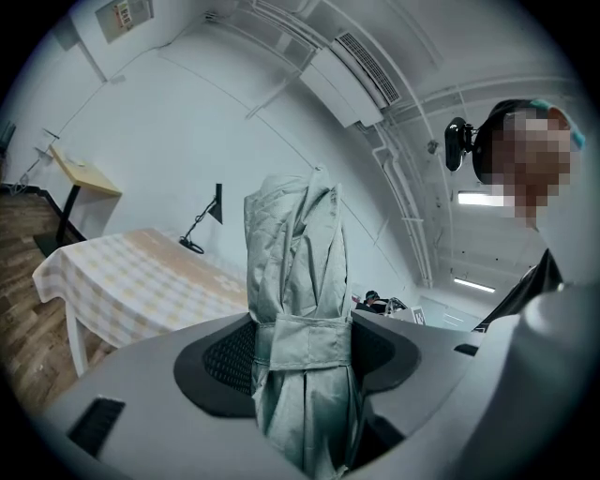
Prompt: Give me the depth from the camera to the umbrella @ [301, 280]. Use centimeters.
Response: 8.5

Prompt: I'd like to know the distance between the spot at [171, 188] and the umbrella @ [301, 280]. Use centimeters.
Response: 151.7

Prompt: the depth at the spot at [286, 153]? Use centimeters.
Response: 141.9

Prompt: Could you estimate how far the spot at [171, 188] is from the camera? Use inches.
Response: 37.8

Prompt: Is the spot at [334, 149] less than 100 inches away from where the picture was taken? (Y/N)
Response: Y

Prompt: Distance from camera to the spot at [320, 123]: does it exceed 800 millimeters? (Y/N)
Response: Y

